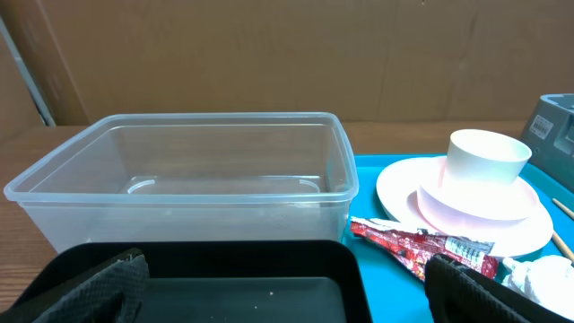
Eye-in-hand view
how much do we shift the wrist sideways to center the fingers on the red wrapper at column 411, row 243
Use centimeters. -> 12.0 cm right
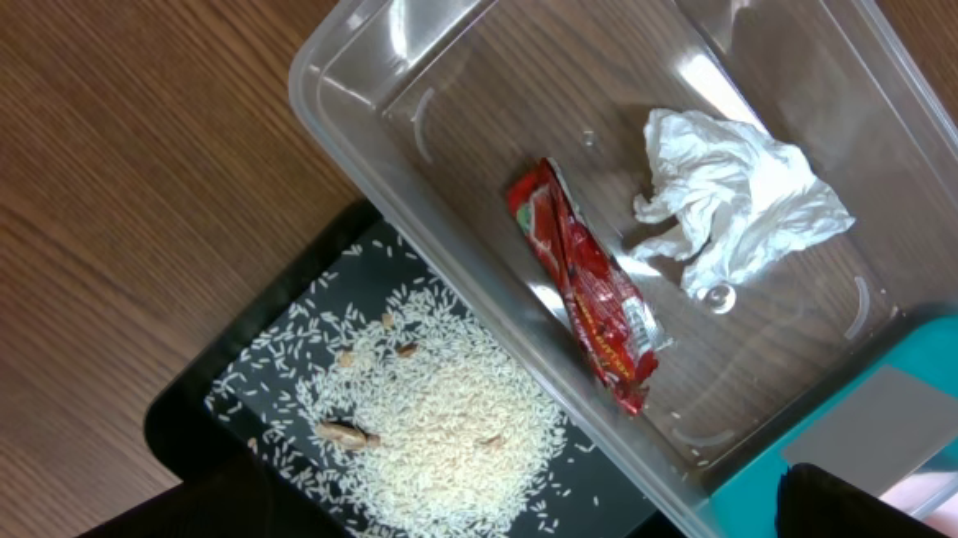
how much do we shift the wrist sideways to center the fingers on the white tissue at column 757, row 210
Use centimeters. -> 11.1 cm right
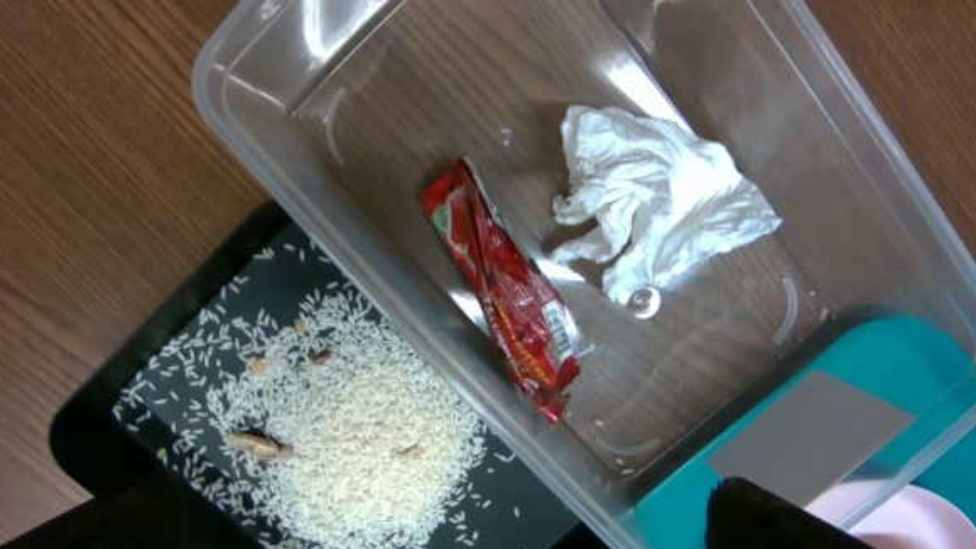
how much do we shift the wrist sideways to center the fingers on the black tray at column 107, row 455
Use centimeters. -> 18.7 cm left
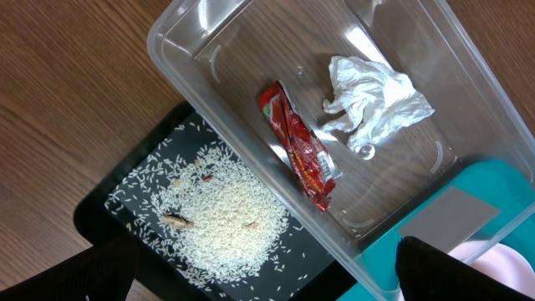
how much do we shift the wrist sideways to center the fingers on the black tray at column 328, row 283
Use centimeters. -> 7.3 cm right
